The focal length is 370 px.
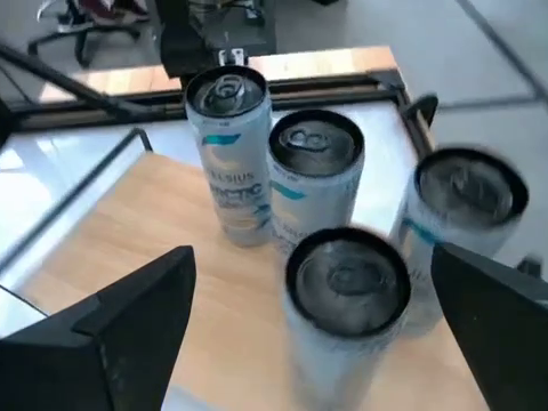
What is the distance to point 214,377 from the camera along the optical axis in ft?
0.92

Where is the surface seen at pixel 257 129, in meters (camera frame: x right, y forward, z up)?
(-0.011, 0.239, 0.049)

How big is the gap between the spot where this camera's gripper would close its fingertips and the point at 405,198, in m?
0.11

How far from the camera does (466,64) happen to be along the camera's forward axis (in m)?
2.12

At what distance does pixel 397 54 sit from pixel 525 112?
2.605 feet

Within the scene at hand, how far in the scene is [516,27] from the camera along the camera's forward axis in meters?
2.33

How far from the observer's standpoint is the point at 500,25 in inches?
92.91

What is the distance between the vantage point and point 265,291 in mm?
319

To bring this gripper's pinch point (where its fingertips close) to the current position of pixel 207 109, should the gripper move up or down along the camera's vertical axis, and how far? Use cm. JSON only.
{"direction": "up", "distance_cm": 8.0}

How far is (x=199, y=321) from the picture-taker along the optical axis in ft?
1.01

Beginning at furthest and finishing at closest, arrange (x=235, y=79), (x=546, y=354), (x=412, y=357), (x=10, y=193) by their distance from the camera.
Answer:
1. (x=10, y=193)
2. (x=412, y=357)
3. (x=235, y=79)
4. (x=546, y=354)

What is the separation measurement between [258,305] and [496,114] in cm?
199.4

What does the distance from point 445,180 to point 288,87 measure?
57.8 cm

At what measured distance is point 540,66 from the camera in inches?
81.40

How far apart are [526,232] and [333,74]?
1.21 metres

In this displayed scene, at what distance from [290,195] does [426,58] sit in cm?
234.0

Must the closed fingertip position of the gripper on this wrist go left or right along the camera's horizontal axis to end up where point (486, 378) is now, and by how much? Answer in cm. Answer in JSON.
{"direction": "right", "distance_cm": 3.6}

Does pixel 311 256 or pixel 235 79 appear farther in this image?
pixel 235 79

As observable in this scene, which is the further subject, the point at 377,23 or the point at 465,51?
the point at 377,23

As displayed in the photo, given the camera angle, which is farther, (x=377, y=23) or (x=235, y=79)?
(x=377, y=23)

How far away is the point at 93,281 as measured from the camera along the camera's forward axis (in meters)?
0.34

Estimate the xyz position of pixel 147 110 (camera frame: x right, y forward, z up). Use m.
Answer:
(-0.232, 0.683, 0.175)

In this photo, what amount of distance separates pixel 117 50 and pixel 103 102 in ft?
6.37

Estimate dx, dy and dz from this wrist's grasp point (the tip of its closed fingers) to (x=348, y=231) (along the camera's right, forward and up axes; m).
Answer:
(0.022, 0.061, 0.007)

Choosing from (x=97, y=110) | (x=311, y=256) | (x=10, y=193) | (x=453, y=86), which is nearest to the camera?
(x=311, y=256)

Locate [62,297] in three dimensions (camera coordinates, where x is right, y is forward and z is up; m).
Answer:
(-0.187, 0.328, -0.081)

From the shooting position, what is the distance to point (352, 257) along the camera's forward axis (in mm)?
164
